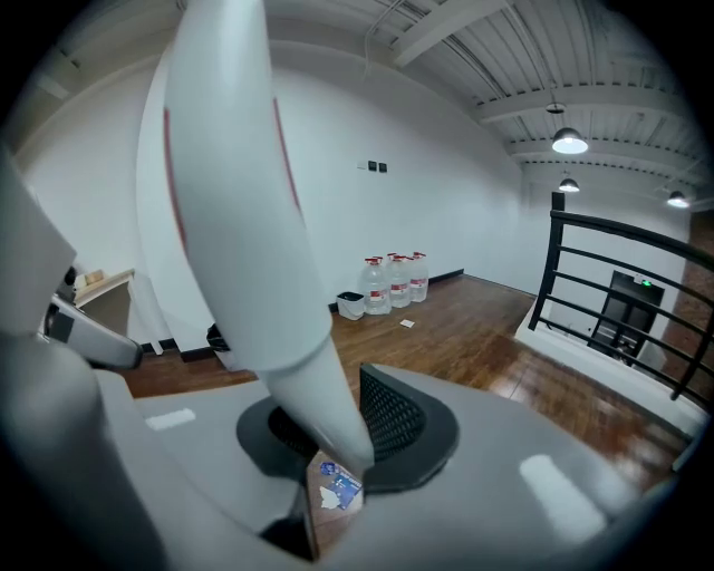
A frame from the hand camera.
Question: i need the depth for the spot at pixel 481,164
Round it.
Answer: 2.1 m

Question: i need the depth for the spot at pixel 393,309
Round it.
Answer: 1.6 m

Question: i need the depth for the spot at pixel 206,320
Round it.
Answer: 0.9 m

